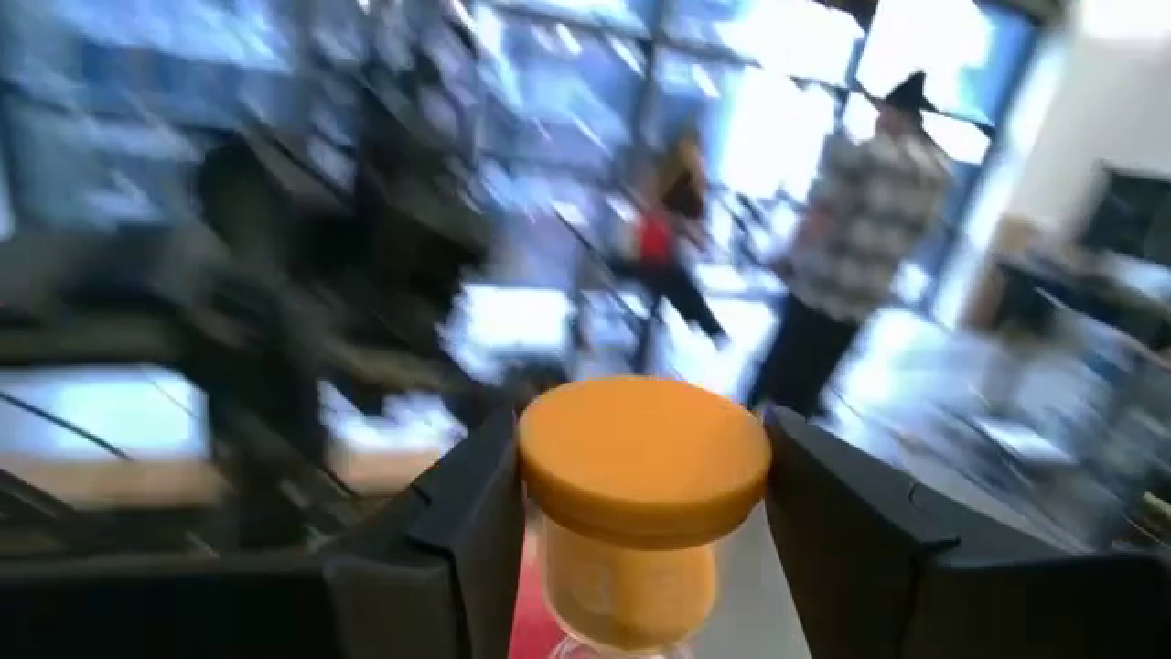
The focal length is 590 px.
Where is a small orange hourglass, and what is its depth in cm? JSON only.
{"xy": [644, 449], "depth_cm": 9.9}
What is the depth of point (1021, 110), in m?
3.648
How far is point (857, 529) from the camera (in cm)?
7.0
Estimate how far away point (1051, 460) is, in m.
2.946
